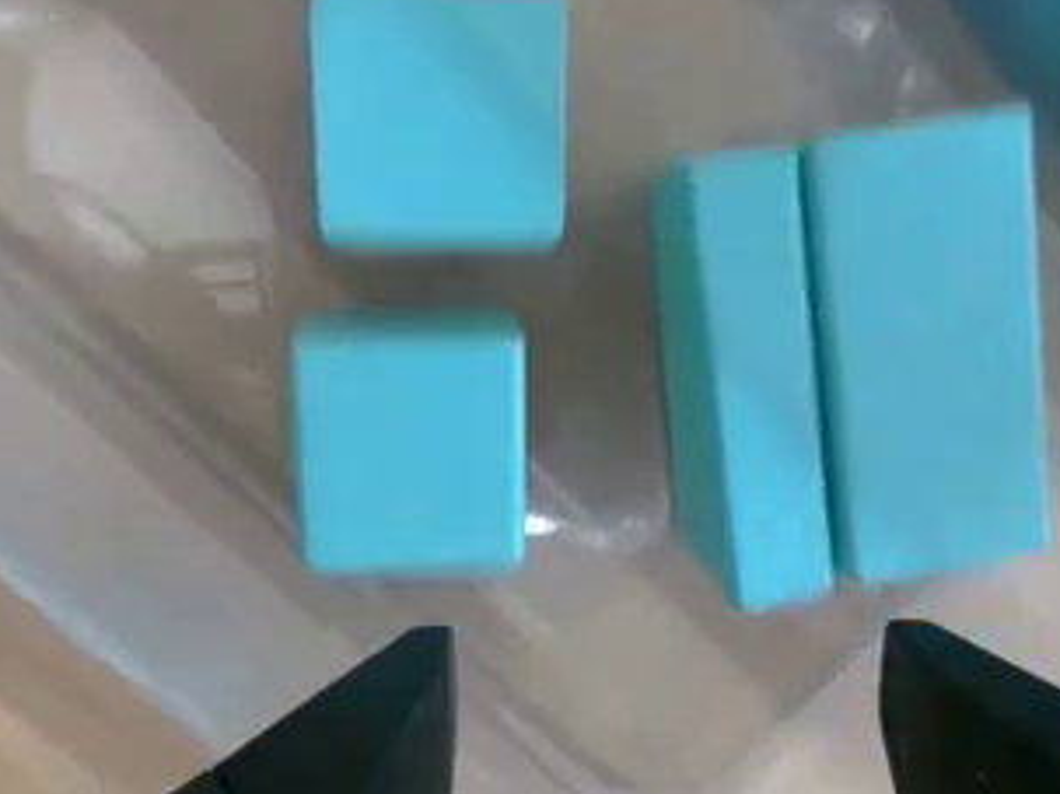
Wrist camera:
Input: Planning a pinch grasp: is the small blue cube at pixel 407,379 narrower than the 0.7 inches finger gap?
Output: no
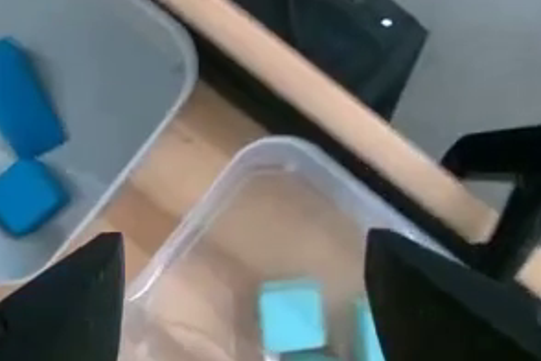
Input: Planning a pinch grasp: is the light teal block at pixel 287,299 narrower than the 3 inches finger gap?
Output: yes
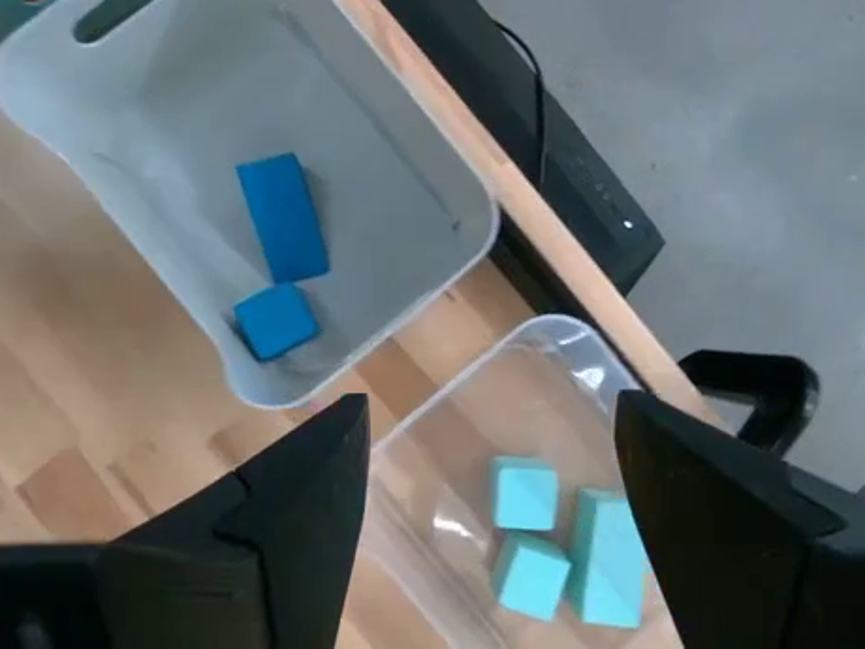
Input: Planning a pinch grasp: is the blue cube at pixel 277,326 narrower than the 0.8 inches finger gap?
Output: no
